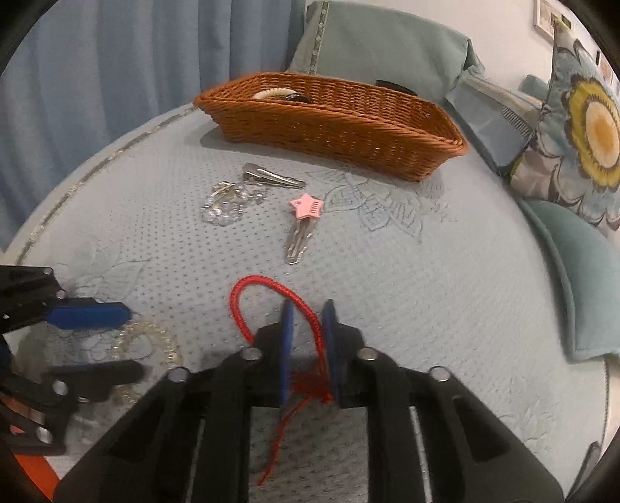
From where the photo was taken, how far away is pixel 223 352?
0.356ft

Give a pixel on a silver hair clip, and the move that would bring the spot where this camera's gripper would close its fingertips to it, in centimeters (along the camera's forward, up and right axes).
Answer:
[271, 179], offset (6.5, 9.7, -3.3)

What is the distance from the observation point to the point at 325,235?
0.538ft

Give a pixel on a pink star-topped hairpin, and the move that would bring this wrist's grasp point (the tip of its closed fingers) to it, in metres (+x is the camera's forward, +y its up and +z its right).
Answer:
(304,221), offset (0.034, 0.057, -0.004)

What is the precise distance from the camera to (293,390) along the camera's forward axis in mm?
100

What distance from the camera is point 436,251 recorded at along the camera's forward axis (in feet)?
0.545

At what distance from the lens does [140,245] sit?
14.6cm

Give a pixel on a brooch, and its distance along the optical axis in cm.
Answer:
(225, 205), 17.6 cm

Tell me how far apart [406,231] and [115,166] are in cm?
35.4

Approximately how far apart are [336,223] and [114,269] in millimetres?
170

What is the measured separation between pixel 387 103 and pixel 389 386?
36.2 centimetres

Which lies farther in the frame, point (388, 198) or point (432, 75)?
point (432, 75)

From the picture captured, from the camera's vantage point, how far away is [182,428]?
0.048 metres

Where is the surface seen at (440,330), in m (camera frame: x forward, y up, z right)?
(0.124, -0.048, 0.080)

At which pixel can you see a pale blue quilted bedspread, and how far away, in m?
(388, 279), 0.145 m

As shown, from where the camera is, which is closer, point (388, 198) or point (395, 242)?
point (395, 242)

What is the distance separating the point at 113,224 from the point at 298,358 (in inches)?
7.50

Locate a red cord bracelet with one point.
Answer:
[248, 302]

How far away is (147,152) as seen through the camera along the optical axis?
0.244m

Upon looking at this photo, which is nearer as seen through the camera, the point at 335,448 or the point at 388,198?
the point at 335,448

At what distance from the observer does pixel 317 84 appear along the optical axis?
0.302 meters

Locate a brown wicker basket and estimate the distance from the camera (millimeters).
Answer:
[333, 128], 195 millimeters

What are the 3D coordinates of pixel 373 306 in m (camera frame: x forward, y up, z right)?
(0.131, -0.032, 0.037)
